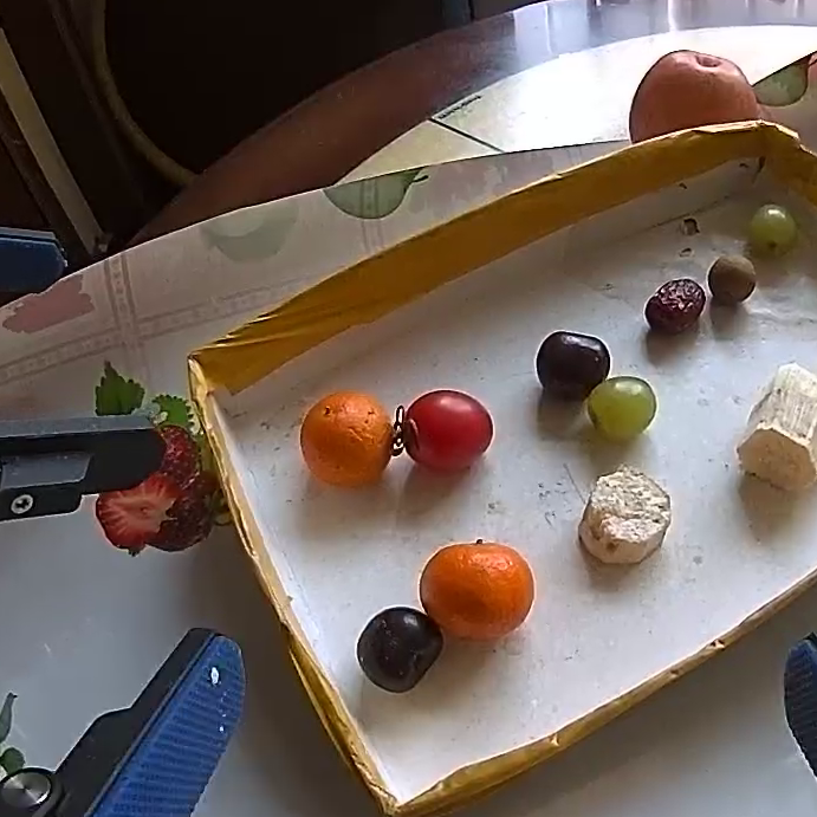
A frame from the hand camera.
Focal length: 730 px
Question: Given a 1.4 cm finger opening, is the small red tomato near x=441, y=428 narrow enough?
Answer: No

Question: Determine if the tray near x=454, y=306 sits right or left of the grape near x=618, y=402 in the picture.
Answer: Left

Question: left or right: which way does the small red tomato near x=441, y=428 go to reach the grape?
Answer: Right

